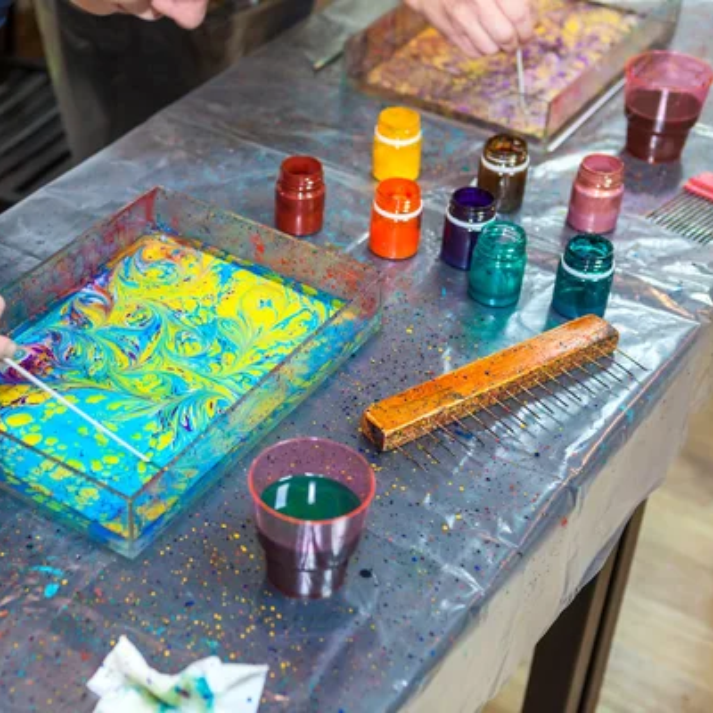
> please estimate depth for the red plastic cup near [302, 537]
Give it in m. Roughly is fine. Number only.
1.1
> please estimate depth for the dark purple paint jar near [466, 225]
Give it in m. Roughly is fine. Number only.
1.4
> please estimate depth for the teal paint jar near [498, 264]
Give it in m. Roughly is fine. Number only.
1.3
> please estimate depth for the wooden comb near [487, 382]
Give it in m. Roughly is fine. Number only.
1.3
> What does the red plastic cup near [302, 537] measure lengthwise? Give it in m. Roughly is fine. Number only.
0.1
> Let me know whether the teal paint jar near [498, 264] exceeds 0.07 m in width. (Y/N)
N
